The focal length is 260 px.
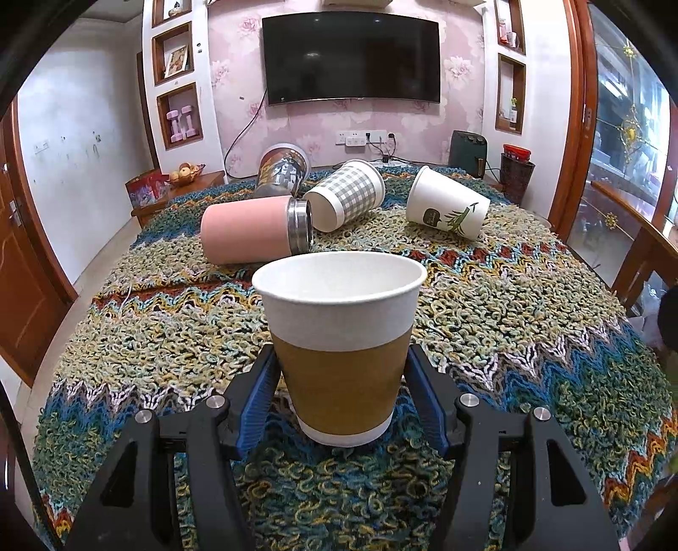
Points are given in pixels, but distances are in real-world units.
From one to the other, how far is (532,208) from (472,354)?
2.020 m

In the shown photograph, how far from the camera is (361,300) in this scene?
2.95 inches

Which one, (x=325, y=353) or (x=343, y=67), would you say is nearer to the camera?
(x=325, y=353)

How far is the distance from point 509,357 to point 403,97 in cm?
164.0

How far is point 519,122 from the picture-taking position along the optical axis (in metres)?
1.313

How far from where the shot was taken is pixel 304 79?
113.7 cm

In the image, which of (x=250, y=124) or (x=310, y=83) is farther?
(x=250, y=124)

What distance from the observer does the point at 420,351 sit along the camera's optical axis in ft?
0.340

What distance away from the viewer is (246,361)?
168 millimetres

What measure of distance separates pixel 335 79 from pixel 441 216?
1.425 meters

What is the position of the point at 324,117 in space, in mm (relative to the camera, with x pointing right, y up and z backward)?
(-92, 1001, -1340)

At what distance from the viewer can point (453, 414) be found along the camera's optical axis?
0.068 meters

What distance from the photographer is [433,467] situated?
0.108 m

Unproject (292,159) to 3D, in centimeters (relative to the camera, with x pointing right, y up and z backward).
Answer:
(-6.9, 17.9, -34.3)

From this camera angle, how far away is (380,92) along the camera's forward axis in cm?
123.3

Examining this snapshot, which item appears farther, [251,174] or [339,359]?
[251,174]

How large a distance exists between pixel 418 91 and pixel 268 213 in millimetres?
1609

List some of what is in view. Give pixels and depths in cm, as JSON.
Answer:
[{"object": "pink steel tumbler", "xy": [254, 233], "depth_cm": 21.8}, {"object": "brown sleeve", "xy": [342, 390], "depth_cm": 9.0}, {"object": "grey checked cup", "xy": [345, 195], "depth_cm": 26.6}, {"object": "patterned tumbler", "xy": [282, 170], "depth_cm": 32.0}]
